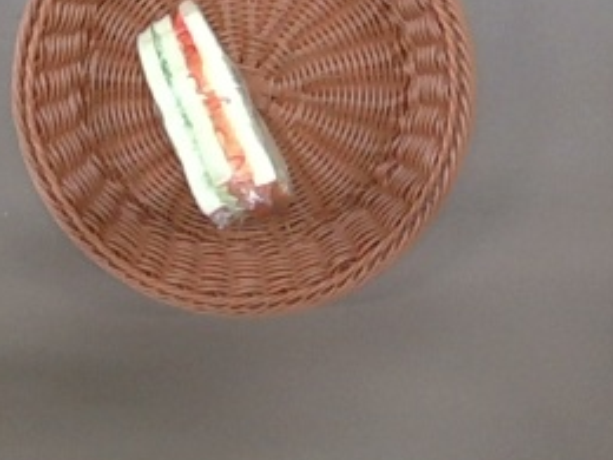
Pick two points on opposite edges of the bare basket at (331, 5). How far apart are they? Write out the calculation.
Real size ≈ 29.0 cm
Edges: (15, 82), (472, 82)
Size in pixels = 472 - 15 = 457 px
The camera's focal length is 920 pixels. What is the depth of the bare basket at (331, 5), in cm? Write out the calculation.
Depth = focal length × real size / size in pixels = 920 × 29.0 / 457 = 58.4 cm
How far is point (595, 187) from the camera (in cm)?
65.1
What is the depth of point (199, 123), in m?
0.539
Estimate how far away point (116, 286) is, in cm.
66.7
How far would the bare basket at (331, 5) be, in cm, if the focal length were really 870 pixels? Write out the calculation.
Depth = focal length × real size / size in pixels = 870 × 29.0 / 457 = 55.2 cm
